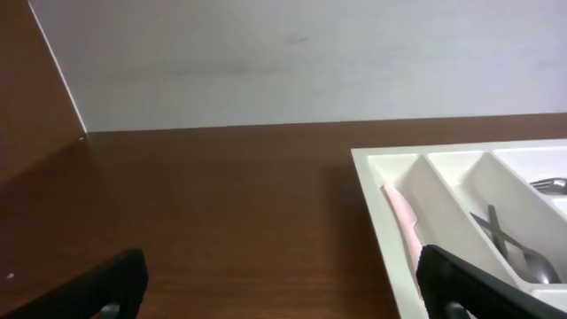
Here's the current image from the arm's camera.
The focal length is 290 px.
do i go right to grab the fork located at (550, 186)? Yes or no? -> Yes
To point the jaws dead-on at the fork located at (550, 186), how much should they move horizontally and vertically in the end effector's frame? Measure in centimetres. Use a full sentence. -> The alignment correction needed for the fork located at (550, 186) in gripper coordinates is 34.8 centimetres to the right and 12.2 centimetres down.
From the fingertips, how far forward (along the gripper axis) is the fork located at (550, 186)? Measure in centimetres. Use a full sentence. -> Along the tool axis, the fork located at (550, 186) sits beyond the tool tip by 24.9 centimetres.
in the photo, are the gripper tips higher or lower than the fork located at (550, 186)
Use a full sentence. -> The gripper tips are lower in the photo.
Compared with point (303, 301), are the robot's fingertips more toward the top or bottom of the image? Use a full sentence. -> The robot's fingertips are closer to the top edge than point (303, 301).
